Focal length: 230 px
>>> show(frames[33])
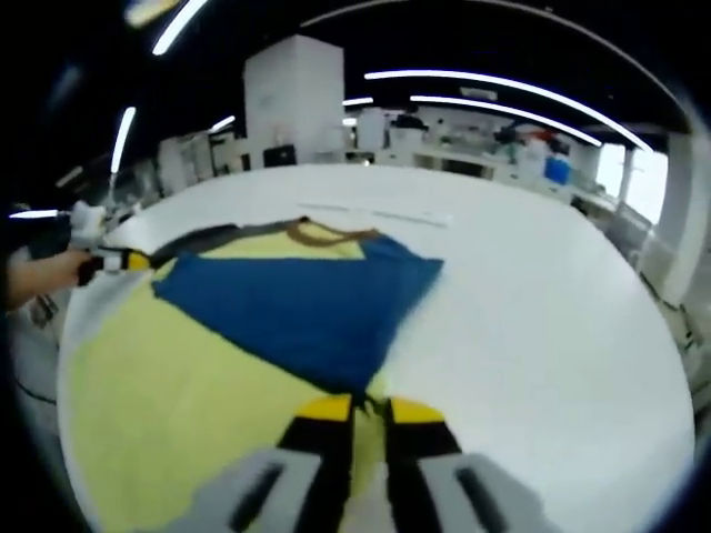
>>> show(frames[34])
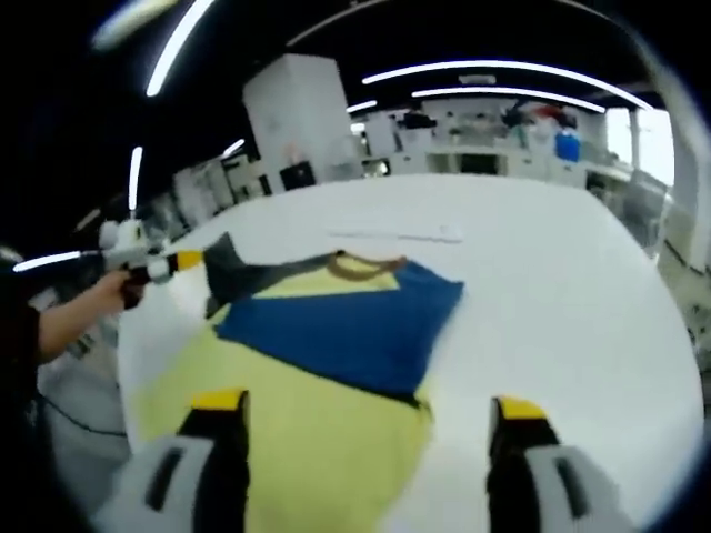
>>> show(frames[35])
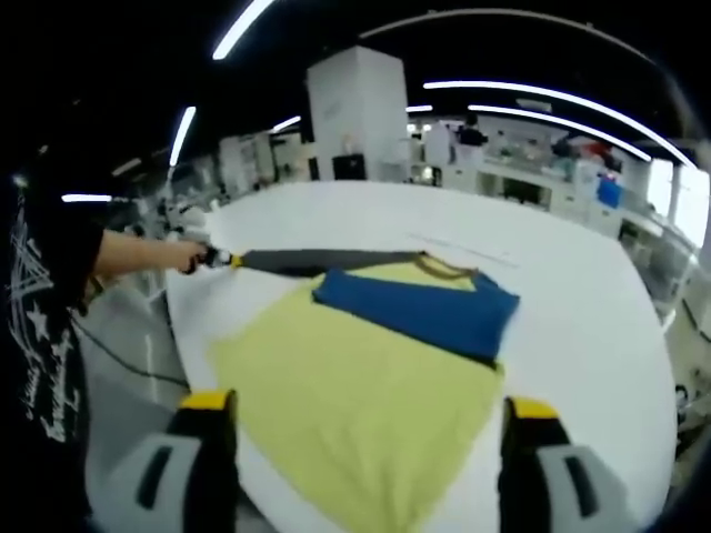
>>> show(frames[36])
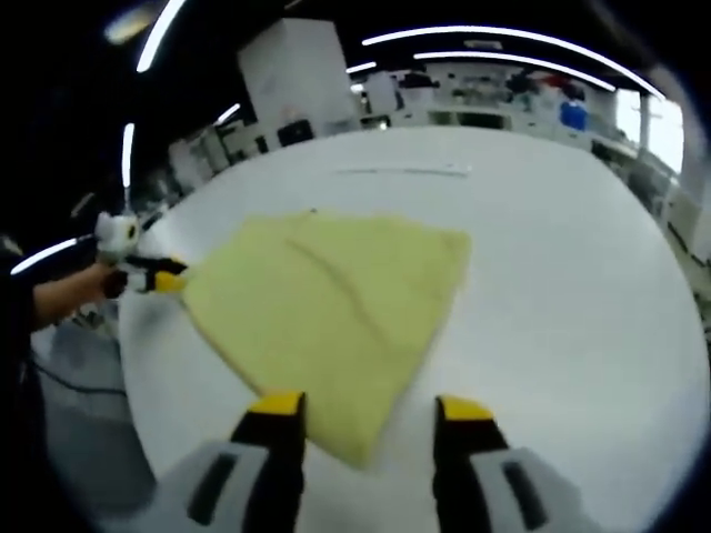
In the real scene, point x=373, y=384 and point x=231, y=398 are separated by 113 mm, point to point.
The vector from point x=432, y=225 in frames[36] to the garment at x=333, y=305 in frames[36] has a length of 141 mm.
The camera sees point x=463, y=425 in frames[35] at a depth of 190 mm.
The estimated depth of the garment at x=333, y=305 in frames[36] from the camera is 191 mm.
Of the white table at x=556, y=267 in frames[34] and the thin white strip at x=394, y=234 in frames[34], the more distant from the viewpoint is the thin white strip.
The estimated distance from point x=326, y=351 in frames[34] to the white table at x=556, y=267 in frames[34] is 334 mm.
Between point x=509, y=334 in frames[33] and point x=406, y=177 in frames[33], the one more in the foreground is point x=509, y=334 in frames[33].
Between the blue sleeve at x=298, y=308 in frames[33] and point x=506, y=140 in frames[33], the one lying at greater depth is point x=506, y=140 in frames[33].
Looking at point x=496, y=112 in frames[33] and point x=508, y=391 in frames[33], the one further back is point x=496, y=112 in frames[33].
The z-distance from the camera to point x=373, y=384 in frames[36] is 136 mm.
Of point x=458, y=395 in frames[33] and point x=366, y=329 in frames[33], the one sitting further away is point x=366, y=329 in frames[33].
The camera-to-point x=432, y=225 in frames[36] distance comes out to 244 mm.
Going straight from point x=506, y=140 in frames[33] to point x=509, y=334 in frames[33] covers 6343 mm.
